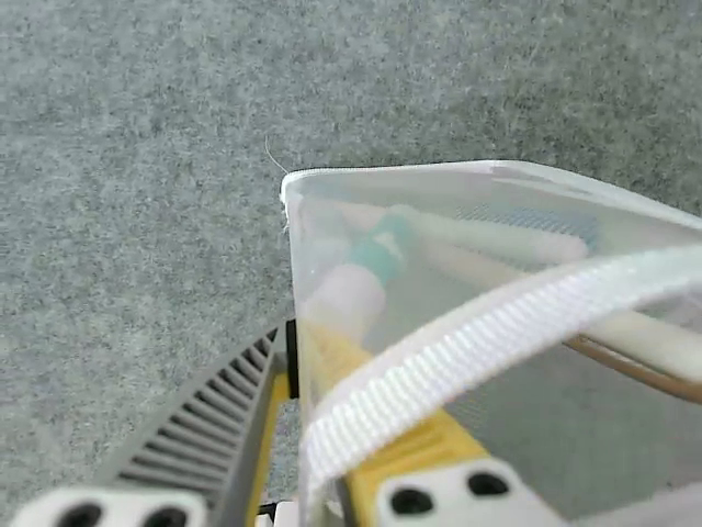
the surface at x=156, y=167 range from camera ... 263 millimeters
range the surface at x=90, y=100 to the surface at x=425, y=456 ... 257 millimeters
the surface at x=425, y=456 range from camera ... 79 millimeters
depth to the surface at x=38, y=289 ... 264 millimeters
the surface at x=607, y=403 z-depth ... 264 millimeters
